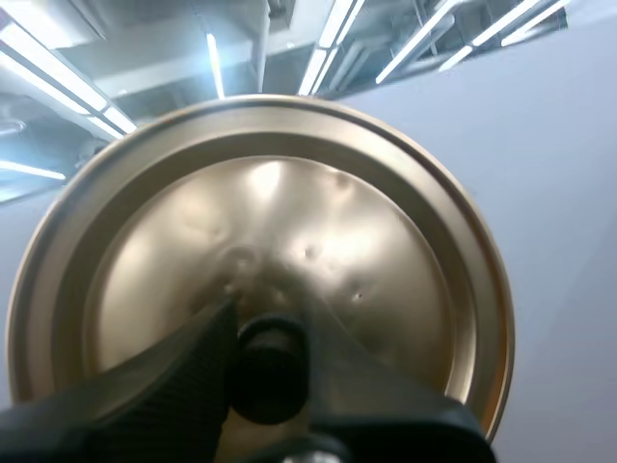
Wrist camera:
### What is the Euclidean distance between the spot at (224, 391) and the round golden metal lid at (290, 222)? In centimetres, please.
6.3 cm.

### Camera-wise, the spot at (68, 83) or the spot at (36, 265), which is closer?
The spot at (36, 265).

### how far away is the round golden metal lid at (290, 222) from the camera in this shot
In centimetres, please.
14.4 cm.

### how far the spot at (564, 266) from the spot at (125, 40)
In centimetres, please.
289.0 cm.

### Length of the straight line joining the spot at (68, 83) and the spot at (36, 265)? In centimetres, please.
285.5 cm.

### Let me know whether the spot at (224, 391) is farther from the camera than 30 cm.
No.

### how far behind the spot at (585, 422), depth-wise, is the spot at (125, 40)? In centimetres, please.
195.5 cm.

